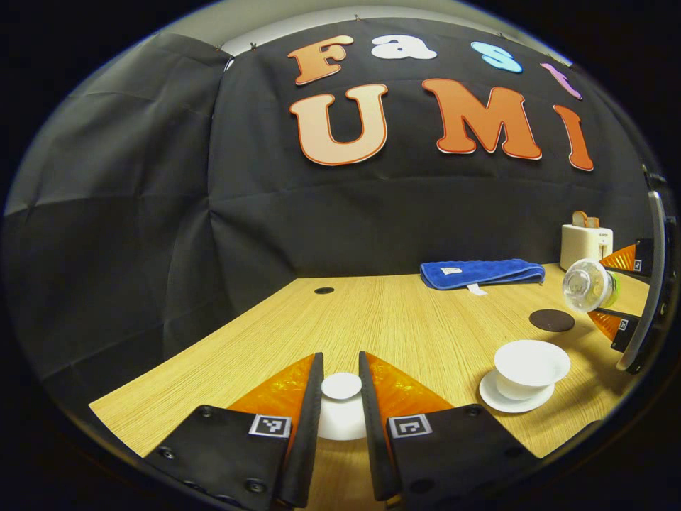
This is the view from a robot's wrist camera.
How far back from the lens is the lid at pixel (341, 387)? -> 10.2 cm
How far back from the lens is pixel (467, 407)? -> 6.1 cm
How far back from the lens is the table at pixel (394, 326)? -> 39.0 cm
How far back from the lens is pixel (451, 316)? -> 39.8 cm
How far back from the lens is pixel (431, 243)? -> 65.2 cm
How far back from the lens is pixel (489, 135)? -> 48.1 cm
